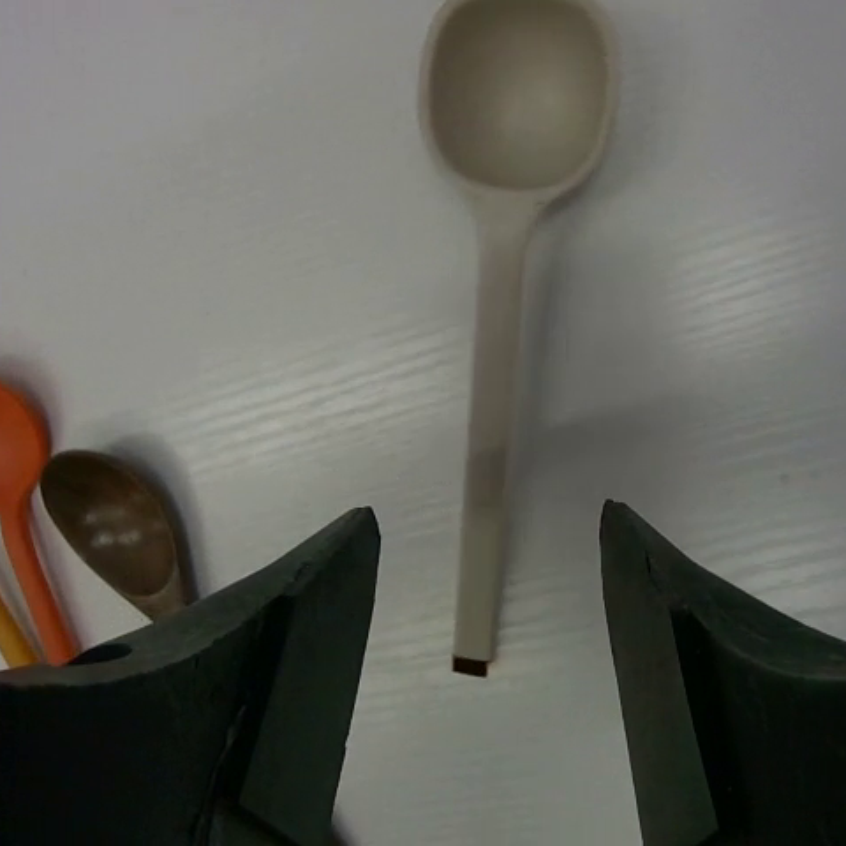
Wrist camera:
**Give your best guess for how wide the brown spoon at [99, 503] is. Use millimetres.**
The breadth of the brown spoon at [99, 503] is about 31 millimetres.

